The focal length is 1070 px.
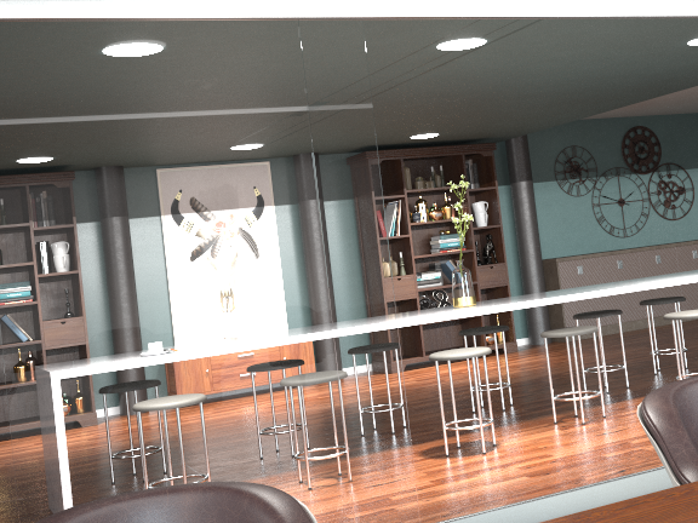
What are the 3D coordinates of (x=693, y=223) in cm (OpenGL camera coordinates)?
(378, 41, -1151)

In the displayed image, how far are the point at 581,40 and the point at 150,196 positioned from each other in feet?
9.35

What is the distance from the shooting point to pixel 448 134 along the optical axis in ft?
30.7

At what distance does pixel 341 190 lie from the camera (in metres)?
3.71

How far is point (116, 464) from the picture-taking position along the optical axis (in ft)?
11.1

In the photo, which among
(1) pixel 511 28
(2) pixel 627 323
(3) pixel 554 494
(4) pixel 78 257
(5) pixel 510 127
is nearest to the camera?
(4) pixel 78 257

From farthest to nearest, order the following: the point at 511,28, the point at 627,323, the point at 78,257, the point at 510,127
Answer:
the point at 627,323 > the point at 510,127 > the point at 511,28 > the point at 78,257

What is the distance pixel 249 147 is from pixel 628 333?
299 inches

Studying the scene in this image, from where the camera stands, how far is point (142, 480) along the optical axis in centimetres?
342

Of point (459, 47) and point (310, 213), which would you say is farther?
point (459, 47)

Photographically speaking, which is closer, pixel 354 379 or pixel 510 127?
pixel 354 379

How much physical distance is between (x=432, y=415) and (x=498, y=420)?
2.08 ft

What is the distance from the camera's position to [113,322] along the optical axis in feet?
11.2

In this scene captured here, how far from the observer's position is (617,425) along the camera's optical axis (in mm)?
5653

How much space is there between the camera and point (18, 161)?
10.9ft

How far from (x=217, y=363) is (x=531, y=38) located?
8.55ft

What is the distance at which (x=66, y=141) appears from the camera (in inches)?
133

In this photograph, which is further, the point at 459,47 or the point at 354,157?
the point at 459,47

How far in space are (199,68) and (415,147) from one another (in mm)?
6711

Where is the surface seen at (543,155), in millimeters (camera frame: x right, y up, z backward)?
(1986, 1082, -10828)

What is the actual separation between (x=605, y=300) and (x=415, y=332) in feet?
6.90

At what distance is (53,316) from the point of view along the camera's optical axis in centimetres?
334

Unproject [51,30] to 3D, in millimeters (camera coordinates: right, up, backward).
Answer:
(-907, 709, -3367)
